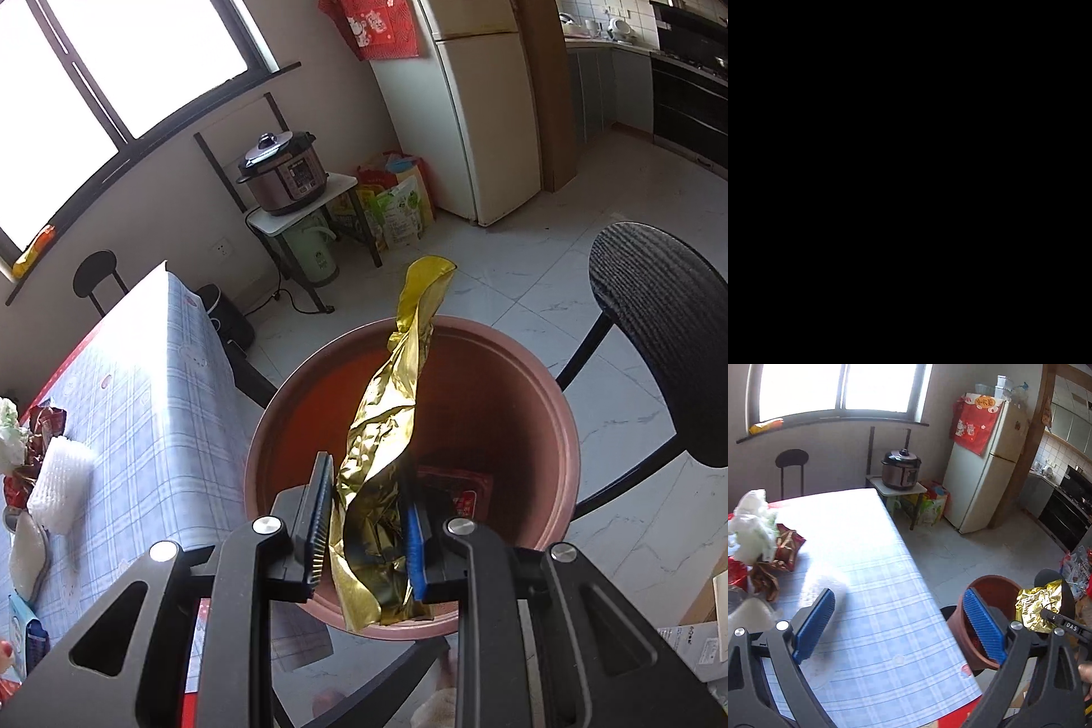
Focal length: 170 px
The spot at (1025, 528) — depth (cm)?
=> 222.7
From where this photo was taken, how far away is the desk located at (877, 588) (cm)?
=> 31.5
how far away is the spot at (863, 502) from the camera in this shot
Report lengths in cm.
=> 50.7
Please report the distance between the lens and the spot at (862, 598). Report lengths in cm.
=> 29.2
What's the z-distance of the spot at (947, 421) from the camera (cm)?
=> 133.4
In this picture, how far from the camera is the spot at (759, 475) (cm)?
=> 81.9
